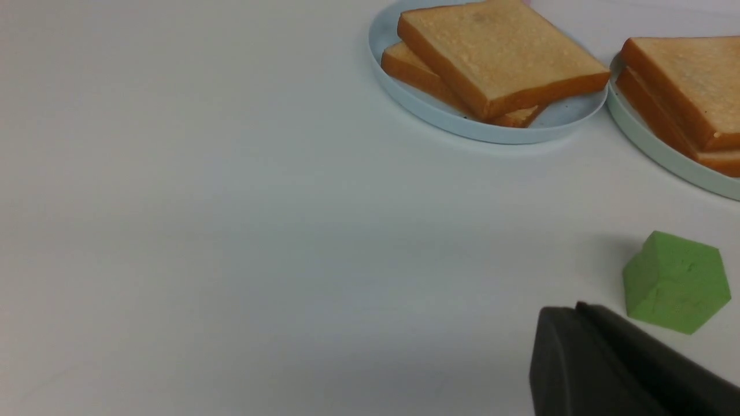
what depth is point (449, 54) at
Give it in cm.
35.7cm.
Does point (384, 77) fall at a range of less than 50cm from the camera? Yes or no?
Yes.
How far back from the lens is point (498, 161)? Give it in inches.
13.6in.
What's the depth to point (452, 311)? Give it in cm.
25.8cm.
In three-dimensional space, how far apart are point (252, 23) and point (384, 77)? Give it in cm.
12.9cm.
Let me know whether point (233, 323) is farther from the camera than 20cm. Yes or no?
Yes.
